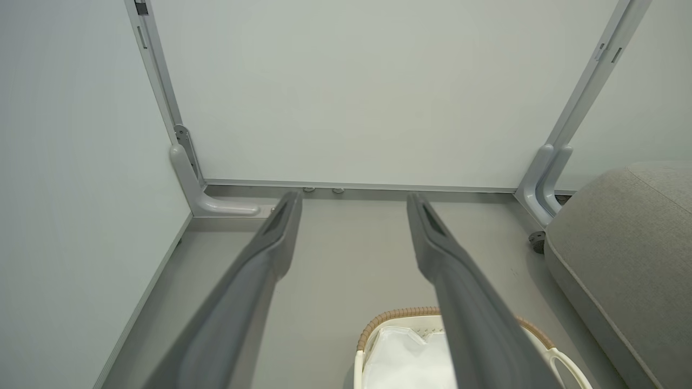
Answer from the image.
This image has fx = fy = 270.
Say the depth of point 437,165. Report lengths in cm.
77.5 cm
the depth at point 332,64, in cm?
59.2 cm
Judge whether point 354,70 lies more than 30 cm away from the camera.
Yes
What distance is point 392,349 from the camera at, in cm?
42.9 cm
